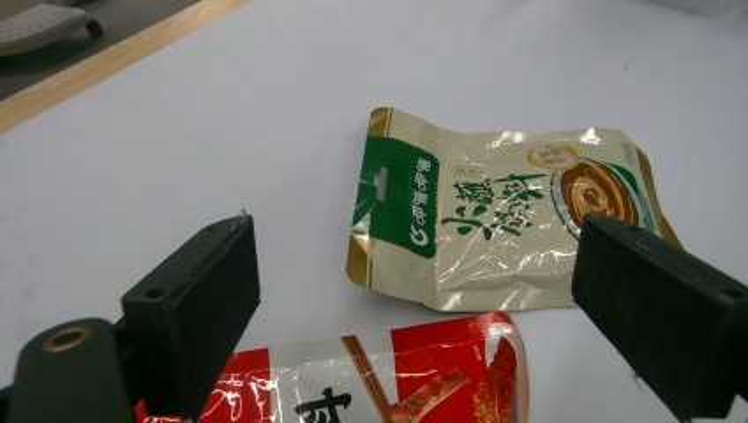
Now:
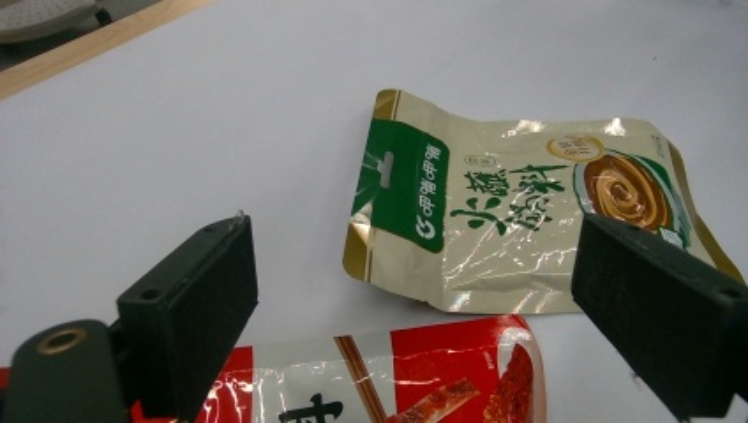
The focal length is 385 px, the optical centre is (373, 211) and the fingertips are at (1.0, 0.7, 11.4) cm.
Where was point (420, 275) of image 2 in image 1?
[416, 279]
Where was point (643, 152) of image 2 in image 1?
[613, 159]
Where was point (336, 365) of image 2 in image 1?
[343, 362]
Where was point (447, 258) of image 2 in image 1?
[439, 263]
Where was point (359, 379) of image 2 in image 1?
[364, 374]
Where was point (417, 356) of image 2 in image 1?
[415, 352]
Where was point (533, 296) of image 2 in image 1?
[517, 295]
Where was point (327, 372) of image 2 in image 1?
[336, 369]
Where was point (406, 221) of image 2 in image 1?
[401, 230]
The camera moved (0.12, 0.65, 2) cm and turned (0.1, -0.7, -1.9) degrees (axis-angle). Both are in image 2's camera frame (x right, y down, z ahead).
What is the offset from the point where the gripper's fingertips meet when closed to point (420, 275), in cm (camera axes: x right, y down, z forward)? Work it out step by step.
In image 1: (416, 279)
Lens distortion: small
Corrected for the turn = (416, 279) rotated by (-0.1, 0.7, 1.9) degrees = (418, 281)
Disparity in y = 281 - 275 = 6 px, too small to triangulate
Depth by eye ~ 17.1 cm
Right of the camera = (x - centre x) * depth / focal length = (420 - 373) * 17.1 / 385 = 2.1 cm
Down from the camera = (y - centre y) * depth / focal length = (275 - 211) * 17.1 / 385 = 2.8 cm
From the fingertips = (right, down, depth) - fingertips = (2.1, 2.8, 17.1) - (1.0, 0.7, 11.4) = (1.1, 2.1, 5.7) cm
Between the fingers? no
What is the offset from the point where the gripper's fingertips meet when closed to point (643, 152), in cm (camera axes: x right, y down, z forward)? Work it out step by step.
In image 1: (613, 159)
Lens distortion: small
Corrected for the turn = (613, 159) rotated by (-0.1, 0.7, 1.9) degrees = (621, 167)
Disparity in x = 621 - 643 = -22 px
Pixels from centre = 621 - 373 = 248 px
Depth = (focal length * move right - pixels from centre * move ahead) / disparity = (385 * 0.12 - 248 * 2) / (-22) = (46.2 - 496) / (-22) = -449.8 / (-22) = 20.4 cm
Right of the camera = (x - centre x) * depth / focal length = (643 - 373) * 20.4 / 385 = 14.3 cm
Down from the camera = (y - centre y) * depth / focal length = (152 - 211) * 20.4 / 385 = -3.1 cm
From the fingertips = (right, down, depth) - fingertips = (14.3, -3.1, 20.4) - (1.0, 0.7, 11.4) = (13.3, -3.8, 9.0) cm
Between the fingers? no
